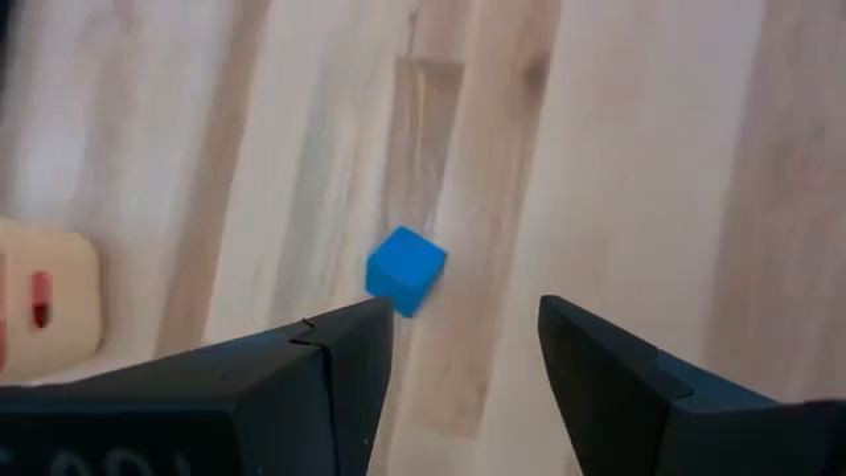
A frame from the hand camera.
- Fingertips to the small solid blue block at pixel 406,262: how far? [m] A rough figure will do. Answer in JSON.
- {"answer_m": 0.11}
